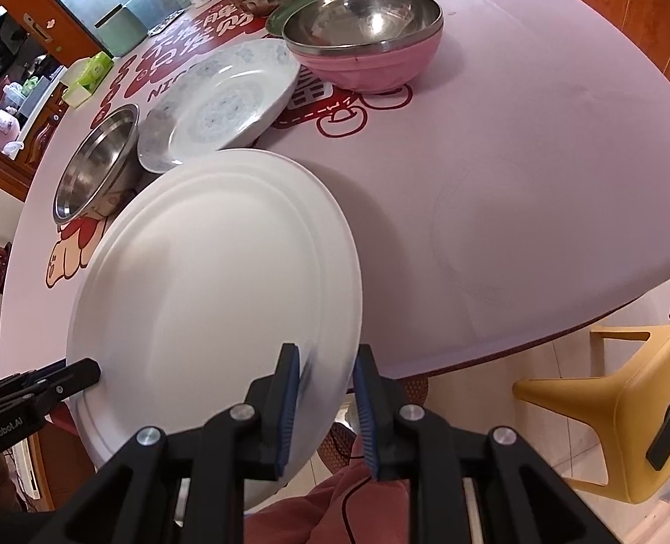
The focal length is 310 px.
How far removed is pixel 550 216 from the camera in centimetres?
15.9

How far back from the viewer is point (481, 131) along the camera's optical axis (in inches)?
7.44

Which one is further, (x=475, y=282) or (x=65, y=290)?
(x=65, y=290)

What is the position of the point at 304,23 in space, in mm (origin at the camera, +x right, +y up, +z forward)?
(-23, 203, 193)

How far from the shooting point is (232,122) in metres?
0.245

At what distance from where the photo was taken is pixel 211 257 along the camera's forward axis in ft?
0.573

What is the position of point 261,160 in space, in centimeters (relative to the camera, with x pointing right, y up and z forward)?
(-4.3, 6.5, 17.0)

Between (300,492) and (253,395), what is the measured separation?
3.171 ft

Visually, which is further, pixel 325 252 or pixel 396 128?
pixel 396 128

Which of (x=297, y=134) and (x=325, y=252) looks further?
(x=297, y=134)

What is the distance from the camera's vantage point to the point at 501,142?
182 millimetres

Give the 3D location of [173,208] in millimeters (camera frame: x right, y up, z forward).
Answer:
(-112, 45, 192)

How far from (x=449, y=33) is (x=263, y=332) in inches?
12.82

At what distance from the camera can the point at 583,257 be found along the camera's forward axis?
0.146m

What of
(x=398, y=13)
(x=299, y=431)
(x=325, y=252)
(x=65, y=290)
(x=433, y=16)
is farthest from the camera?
(x=65, y=290)

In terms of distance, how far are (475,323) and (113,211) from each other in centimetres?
33.7

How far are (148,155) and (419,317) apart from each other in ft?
0.882

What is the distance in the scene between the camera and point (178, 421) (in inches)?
5.52

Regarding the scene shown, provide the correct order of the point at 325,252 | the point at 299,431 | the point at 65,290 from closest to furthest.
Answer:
the point at 299,431 < the point at 325,252 < the point at 65,290

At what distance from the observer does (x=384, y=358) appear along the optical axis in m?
0.162

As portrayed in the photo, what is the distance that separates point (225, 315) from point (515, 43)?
1.170 feet

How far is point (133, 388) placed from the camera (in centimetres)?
15.6
